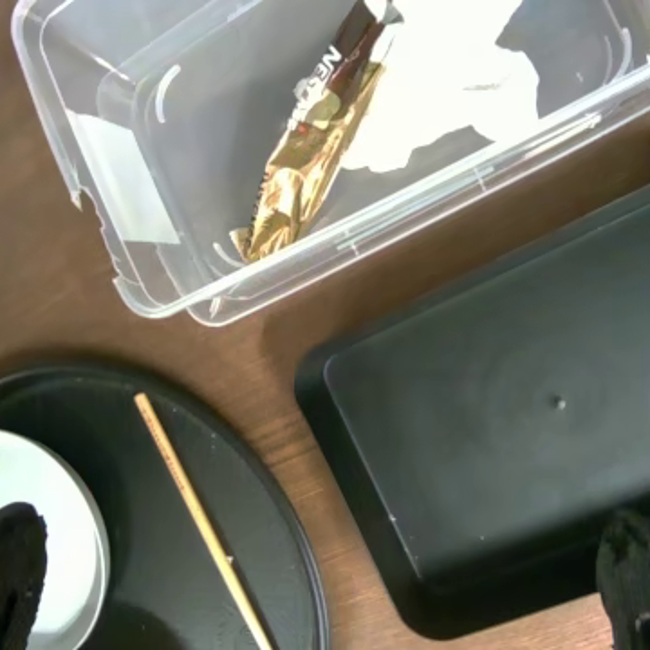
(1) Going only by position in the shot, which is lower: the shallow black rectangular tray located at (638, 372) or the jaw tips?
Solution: the jaw tips
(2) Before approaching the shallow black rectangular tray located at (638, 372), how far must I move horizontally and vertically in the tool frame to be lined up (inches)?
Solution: 7.2in right, 3.7in down
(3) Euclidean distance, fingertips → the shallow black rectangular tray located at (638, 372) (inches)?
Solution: about 11.9in
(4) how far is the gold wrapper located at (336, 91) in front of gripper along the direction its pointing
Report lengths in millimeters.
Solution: about 252mm
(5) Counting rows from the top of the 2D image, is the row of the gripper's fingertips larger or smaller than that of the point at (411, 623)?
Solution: smaller
